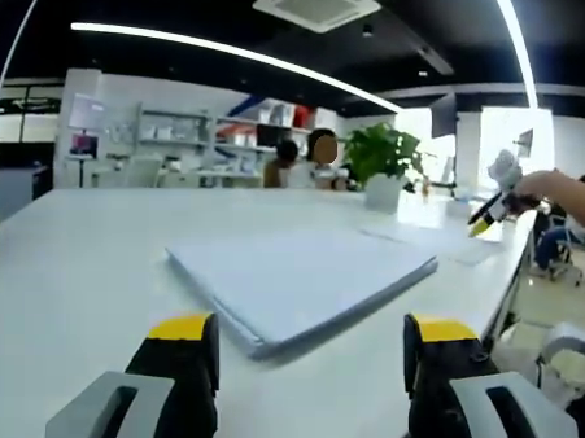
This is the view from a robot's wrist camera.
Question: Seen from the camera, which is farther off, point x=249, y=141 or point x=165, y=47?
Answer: Point x=249, y=141.

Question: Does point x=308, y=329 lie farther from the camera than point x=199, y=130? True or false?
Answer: False.

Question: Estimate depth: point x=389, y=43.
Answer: About 3.08 metres.

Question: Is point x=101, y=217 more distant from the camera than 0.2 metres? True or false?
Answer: True.

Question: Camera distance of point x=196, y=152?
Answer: About 5.11 metres.

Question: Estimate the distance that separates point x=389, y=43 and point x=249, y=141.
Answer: About 3.47 metres.

